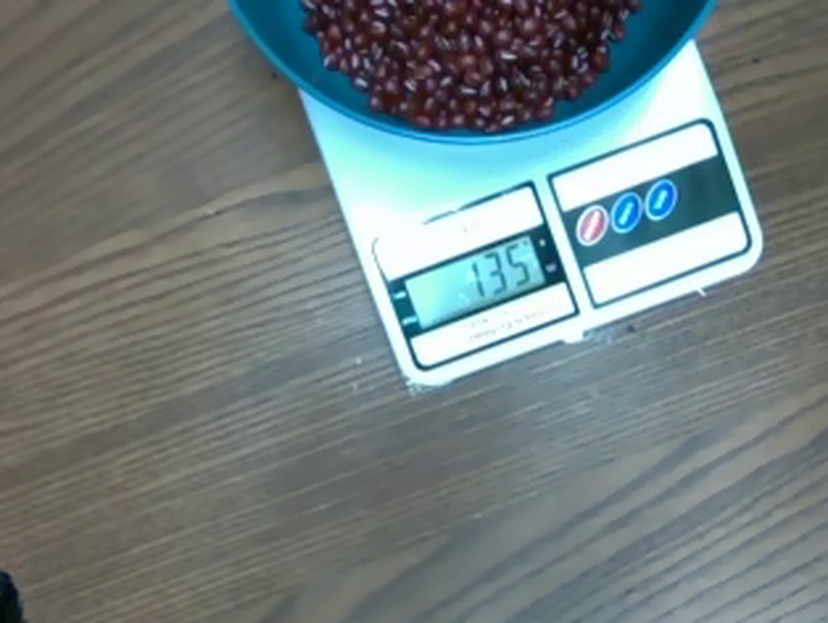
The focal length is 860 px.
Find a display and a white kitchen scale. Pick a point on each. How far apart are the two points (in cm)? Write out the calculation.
Display: pixel (494, 275), depth ≈ 33.8 cm
White kitchen scale: pixel (536, 236), depth ≈ 33.7 cm
Offset across the image ≈ 2.3 cm
Depth offset = 33.8 - 33.7 = 0.1 cm
Straight-line distance = sqrt(offset across the image^2 + depth offset^2) = sqrt(2.3^2 + 0.1^2) = 2.3 cm
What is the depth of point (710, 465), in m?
0.35
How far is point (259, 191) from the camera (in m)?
0.36
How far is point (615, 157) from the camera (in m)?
0.34
